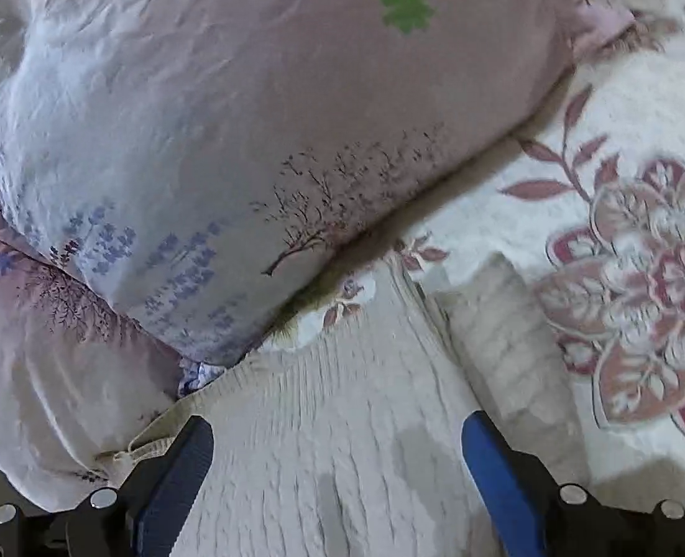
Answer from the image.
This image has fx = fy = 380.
Give the depth of the stacked pillows at (x=213, y=130) relative to the camera. Roughly is fine. Reply in plain English.
Close to 17 centimeters.

What is the distance between the camera and the sleeve strip at (x=513, y=336)? Roughly is fine. Reply in plain English.
Maybe 14 centimeters.

Tell which is farther away: pixel (x=296, y=505) or pixel (x=438, y=402). Reply in plain English.
Pixel (x=296, y=505) is the farther one.

Looking at this photo, would you say pixel (x=528, y=182) is nearer to the camera than pixel (x=406, y=506)? (yes/no)
No

How far is pixel (x=496, y=383) from where the picture was taken? Roughly is fine. Reply in plain English.
That's 14 centimeters.

pixel (x=163, y=219) vs pixel (x=177, y=501), which is further away
Reply in plain English.
The farther one is pixel (x=163, y=219).

